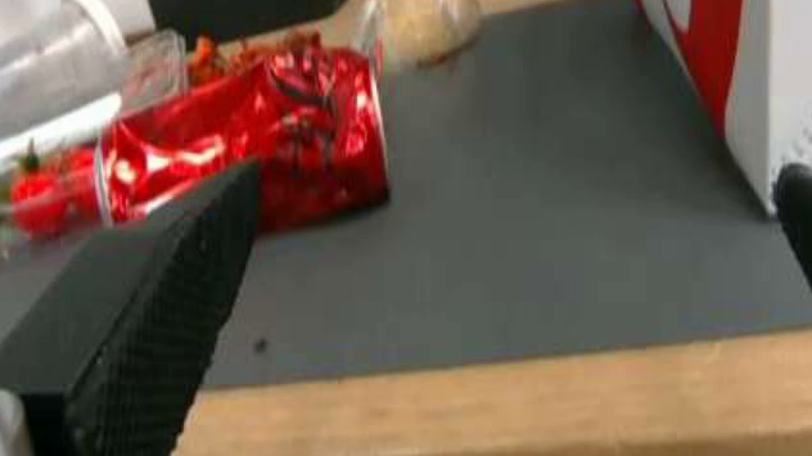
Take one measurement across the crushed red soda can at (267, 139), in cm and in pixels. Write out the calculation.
Physical span ≈ 13.1 cm
Edges: (101, 184), (379, 110)
Apparent span = √((379 − 101)² + (184 − 110)²) = 288 px
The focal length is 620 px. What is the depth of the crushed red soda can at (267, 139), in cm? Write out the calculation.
Distance from the camera = focal length × physical span ÷ apparent span = 620 × 13.1 ÷ 288 = 28.2 cm
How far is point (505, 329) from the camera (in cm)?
21.5
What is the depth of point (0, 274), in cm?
34.7
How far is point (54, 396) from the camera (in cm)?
6.6
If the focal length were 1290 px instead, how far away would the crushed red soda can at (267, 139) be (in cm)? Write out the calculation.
Distance from the camera = focal length × physical span ÷ apparent span = 1290 × 13.1 ÷ 288 = 58.7 cm
